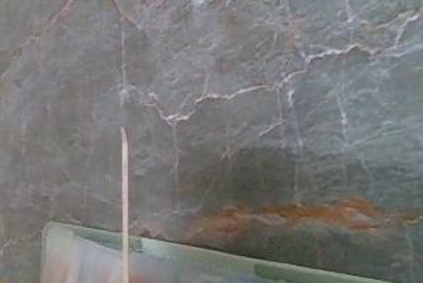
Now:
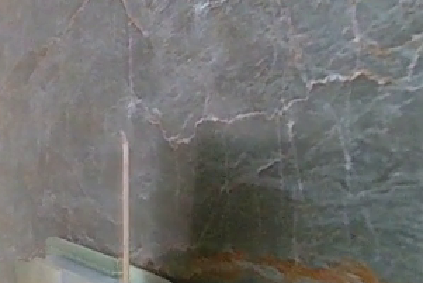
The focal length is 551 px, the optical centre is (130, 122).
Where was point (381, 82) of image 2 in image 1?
[372, 52]
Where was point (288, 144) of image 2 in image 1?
[289, 109]
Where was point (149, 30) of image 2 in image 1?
[144, 23]
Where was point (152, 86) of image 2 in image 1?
[148, 73]
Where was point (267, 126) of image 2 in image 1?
[268, 96]
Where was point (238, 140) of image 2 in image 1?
[239, 111]
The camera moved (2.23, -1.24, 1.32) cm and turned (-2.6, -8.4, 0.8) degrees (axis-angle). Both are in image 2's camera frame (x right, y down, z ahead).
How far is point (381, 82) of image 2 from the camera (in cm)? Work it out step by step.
Same point in image 1: (372, 52)
Lens distortion: small
Corrected for the turn = (372, 52) rotated by (2.6, 8.4, -0.8) degrees = (477, 15)
Parallax in x = 477 - 381 = 96 px
Pixels from centre = 477 - 130 = 347 px
Depth = (focal length * move right - pixels from centre * move ahead) / parallax = (551 * 2.23 - 347 * 1.32) / 96 = (1228.73 - 458.04) / 96 = 770.69 / 96 = 8.0 cm
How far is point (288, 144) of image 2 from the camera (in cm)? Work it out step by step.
Same point in image 1: (289, 109)
Lens distortion: small
Corrected for the turn = (289, 109) rotated by (2.6, 8.4, -0.8) degrees = (381, 80)
Parallax in x = 381 - 288 = 93 px
Pixels from centre = 381 - 130 = 251 px
Depth = (focal length * move right - pixels from centre * move ahead) / parallax = (551 * 2.23 - 251 * 1.32) / 93 = (1228.73 - 331.32) / 93 = 897.41 / 93 = 9.6 cm
